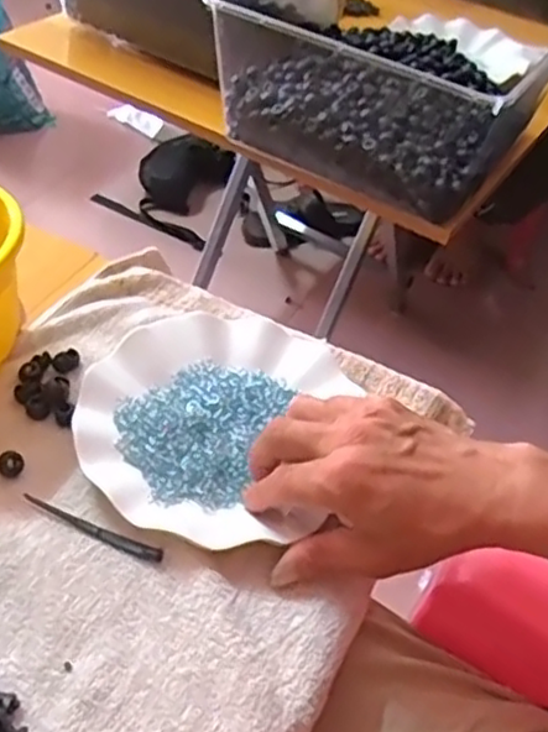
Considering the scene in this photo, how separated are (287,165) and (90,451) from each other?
0.416 meters

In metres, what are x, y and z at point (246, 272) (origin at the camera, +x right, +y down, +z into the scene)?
(-0.053, -0.180, 1.487)

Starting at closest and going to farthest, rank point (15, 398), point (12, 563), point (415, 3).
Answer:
point (12, 563) < point (15, 398) < point (415, 3)

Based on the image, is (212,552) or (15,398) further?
(15,398)

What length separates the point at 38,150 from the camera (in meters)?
1.762

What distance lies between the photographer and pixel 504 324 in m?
1.866

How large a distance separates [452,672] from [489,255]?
1463 mm

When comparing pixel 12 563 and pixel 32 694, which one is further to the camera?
pixel 12 563

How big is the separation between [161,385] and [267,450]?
12.0cm

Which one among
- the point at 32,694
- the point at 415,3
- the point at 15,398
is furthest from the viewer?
the point at 415,3

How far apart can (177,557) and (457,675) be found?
0.180 m

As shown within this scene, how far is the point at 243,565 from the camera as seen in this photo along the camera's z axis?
0.436 m

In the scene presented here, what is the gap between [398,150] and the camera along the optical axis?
70.7cm

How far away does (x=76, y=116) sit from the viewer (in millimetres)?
1733

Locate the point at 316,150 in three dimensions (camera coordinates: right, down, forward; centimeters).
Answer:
(4.0, -20.6, 73.3)

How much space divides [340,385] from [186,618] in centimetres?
19.6

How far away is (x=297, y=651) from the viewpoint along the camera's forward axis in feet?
1.352

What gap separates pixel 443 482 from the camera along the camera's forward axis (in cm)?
39.5

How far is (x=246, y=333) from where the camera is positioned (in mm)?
554

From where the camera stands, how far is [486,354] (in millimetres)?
1906

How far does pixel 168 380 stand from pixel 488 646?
0.267m

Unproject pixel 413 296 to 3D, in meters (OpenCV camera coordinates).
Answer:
(0.345, -0.173, 1.912)

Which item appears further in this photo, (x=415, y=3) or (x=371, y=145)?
(x=415, y=3)
